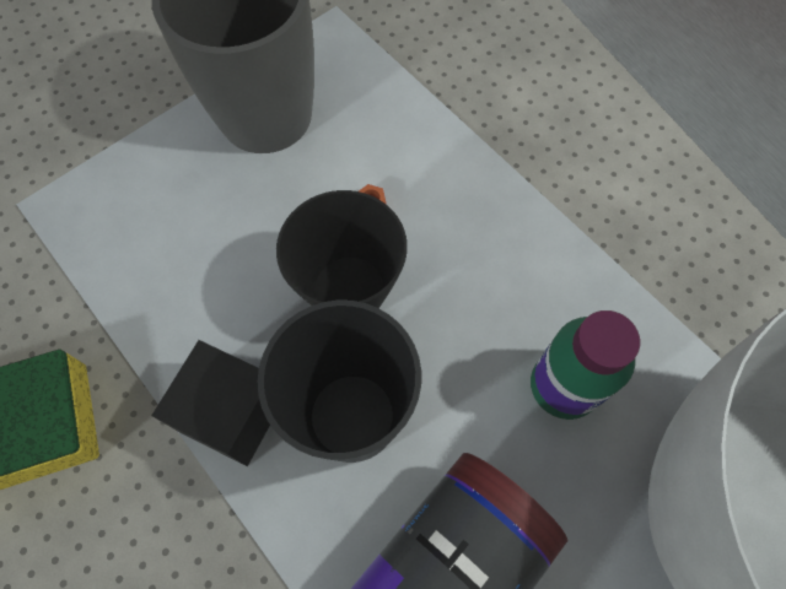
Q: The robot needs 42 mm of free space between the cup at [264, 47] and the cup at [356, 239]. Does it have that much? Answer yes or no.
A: Yes.
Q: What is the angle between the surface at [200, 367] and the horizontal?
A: About 0°.
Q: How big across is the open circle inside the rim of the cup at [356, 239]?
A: About 71 mm.
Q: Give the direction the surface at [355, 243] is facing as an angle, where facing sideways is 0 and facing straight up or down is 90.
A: About 13°.
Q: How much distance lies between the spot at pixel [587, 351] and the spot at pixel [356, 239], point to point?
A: About 166 mm.
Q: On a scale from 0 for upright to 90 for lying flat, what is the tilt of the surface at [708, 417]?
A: About 1°.
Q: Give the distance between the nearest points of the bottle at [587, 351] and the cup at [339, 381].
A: About 76 mm.
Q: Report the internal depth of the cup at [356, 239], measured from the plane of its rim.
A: About 60 mm.
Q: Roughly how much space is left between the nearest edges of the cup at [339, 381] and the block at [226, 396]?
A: About 10 mm.
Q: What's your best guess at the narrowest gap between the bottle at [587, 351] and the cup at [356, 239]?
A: About 91 mm.
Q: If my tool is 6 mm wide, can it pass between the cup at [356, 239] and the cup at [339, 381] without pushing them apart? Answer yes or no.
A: Yes.
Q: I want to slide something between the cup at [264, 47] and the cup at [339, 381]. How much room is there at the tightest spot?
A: About 153 mm.
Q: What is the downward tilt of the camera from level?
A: About 67°.
